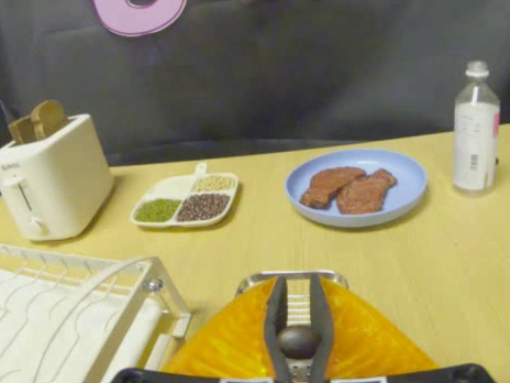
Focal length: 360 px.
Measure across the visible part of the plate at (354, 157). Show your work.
Actual size ≈ 20.3 cm
Edge pixels: (286, 188), (424, 188)
Apparent size = 424 − 286 = 138 px
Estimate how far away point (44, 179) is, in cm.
43.7
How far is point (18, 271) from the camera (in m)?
0.35
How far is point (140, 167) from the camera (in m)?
0.72
